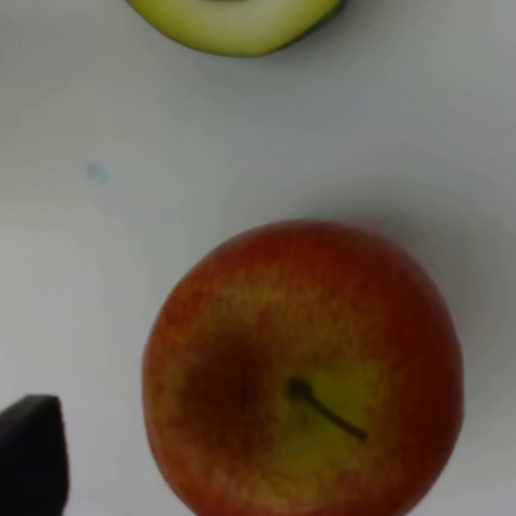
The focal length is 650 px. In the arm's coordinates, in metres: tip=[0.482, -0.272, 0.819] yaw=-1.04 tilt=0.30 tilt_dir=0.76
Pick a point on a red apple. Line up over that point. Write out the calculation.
Red apple: at (301, 371)
Spot straight below the gripper: (329, 394)
Offset right in the image ~ -0.006 m
Offset up in the image ~ 0.005 m
Image right, in the arm's axes = (cos(yaw), sin(yaw)) = (cos(-1.04), sin(-1.04)) = (0.506, -0.862)
Image up, in the arm's axes = (-sin(yaw), cos(yaw)) = (0.862, 0.506)
Move = offset right * image right + offset up * image up = -0.006 * (0.506, -0.862) + 0.005 * (0.862, 0.506) = (0.001, 0.008) m
Goal = tip + move = (0.482, -0.272) + (0.001, 0.008) = (0.483, -0.264) m
Distance to move = sqrt(0.001**2 + 0.008**2) = 0.008 m
Already lined up (within 0.02 m)? 0.008 < 0.02, so yes
